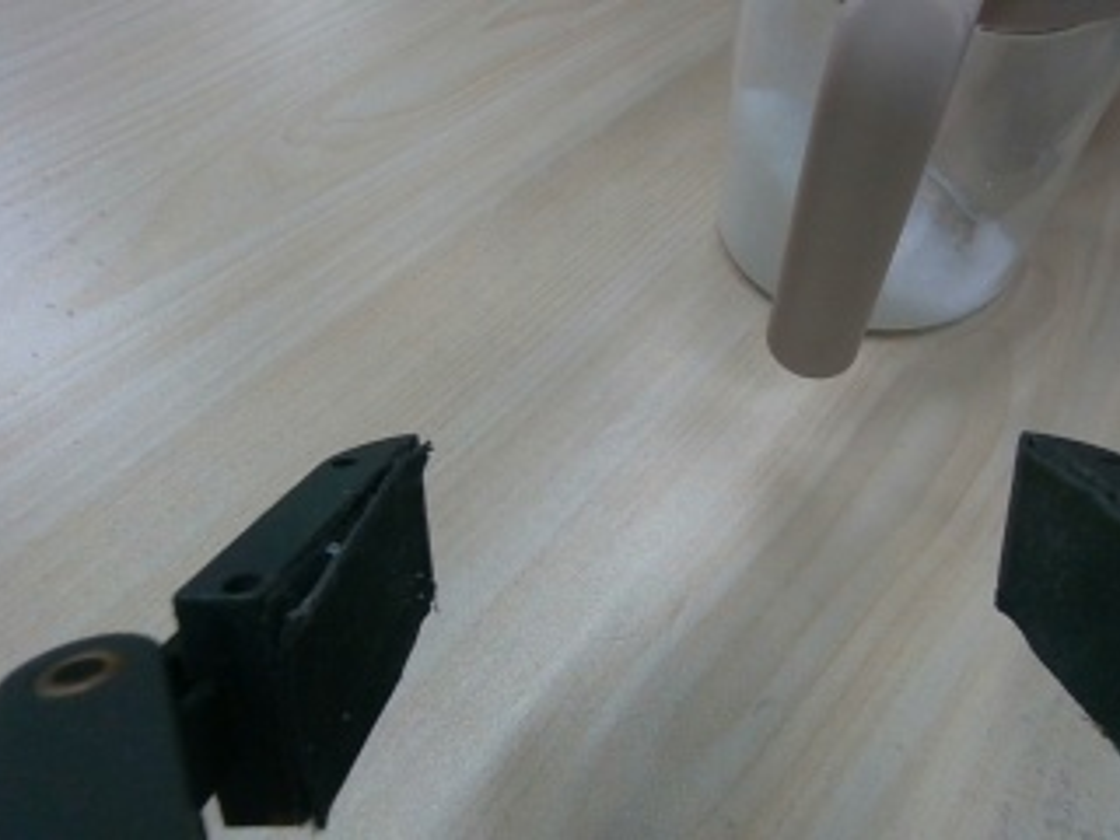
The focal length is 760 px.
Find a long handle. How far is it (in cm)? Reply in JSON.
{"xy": [897, 47], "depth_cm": 10.4}
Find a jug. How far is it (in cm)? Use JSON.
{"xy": [918, 106], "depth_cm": 10.8}
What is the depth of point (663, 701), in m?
0.14
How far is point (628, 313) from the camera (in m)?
0.19
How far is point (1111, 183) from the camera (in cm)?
22.4
